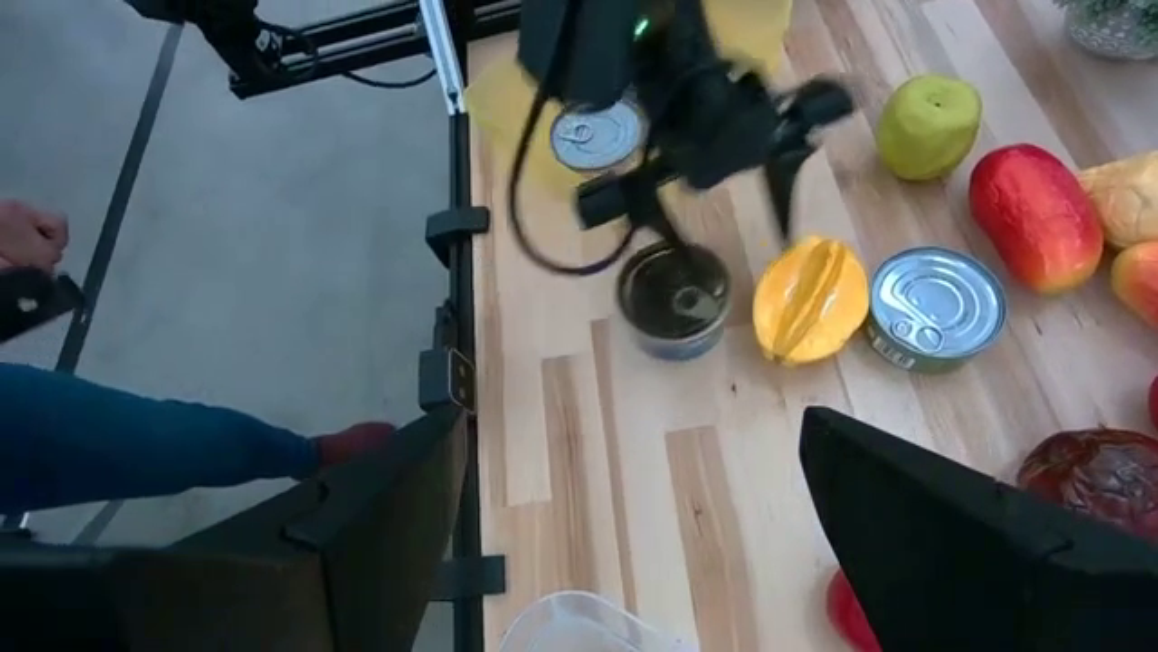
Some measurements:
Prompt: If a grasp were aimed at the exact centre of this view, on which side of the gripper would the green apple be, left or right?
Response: right

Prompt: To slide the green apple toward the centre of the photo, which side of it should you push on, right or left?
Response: right

